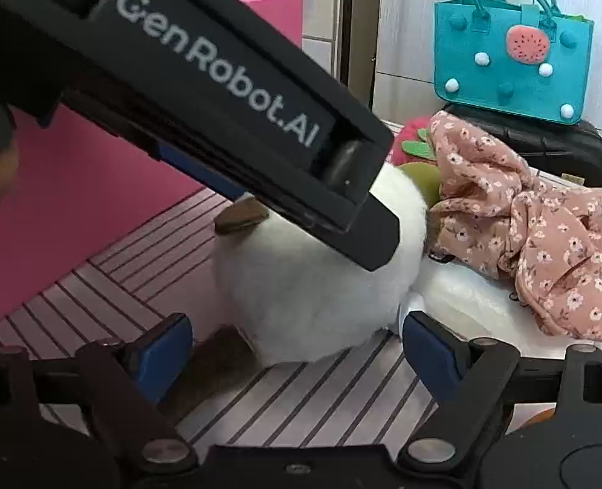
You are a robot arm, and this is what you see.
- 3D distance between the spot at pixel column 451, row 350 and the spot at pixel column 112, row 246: 190 millimeters
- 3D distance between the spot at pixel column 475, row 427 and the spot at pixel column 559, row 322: 104 millimeters
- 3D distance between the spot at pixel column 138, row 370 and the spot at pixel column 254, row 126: 63 millimeters
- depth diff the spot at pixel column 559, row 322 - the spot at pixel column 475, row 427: 80 millimeters
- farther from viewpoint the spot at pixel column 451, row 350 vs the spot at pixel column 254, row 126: The spot at pixel column 451, row 350
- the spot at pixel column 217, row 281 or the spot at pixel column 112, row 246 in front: The spot at pixel column 217, row 281
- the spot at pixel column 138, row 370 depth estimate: 94 millimeters
